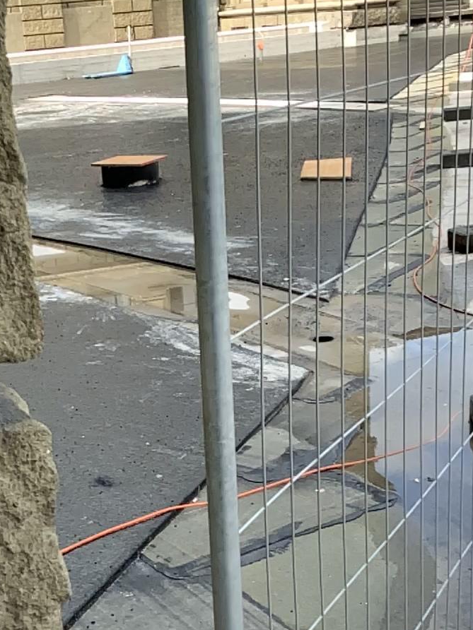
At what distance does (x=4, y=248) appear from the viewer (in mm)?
983

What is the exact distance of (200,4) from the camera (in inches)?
53.9

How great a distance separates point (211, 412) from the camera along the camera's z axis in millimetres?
1497

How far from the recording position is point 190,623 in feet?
11.1

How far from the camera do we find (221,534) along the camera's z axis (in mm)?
1576

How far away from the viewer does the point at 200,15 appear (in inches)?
53.8

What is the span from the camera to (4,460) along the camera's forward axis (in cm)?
101
